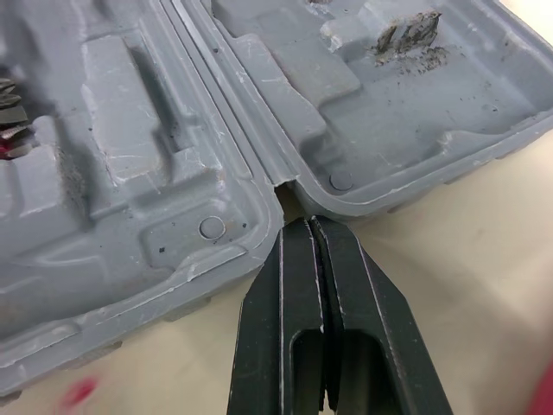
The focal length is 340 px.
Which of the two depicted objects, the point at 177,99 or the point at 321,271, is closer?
the point at 321,271

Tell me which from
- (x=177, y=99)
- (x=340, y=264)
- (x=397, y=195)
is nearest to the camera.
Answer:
(x=340, y=264)

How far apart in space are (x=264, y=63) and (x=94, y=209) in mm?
76

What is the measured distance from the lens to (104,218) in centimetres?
10.7

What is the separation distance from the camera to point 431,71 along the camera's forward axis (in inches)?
5.55

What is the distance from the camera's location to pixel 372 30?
13.6 cm

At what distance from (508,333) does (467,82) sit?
0.098 m

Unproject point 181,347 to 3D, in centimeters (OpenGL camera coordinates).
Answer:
(-2.8, -4.0, -9.9)

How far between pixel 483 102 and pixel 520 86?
0.017 m

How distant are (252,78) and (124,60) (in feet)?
0.161

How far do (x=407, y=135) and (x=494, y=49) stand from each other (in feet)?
0.197

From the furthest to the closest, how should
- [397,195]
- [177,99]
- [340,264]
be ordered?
[177,99] → [397,195] → [340,264]

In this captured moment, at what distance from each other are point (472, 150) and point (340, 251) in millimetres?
59

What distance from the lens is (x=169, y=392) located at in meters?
0.092

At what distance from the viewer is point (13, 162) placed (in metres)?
0.102

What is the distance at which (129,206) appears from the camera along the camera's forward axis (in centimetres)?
10.7

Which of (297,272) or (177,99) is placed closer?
(297,272)

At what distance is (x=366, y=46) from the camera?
0.137 metres

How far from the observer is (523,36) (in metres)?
0.132

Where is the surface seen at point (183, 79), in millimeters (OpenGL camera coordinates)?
(-32, 45, -116)

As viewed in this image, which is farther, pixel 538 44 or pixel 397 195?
pixel 538 44

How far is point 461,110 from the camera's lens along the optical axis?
0.133 m

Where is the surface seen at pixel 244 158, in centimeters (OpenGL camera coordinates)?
(-0.9, 1.5, -9.9)
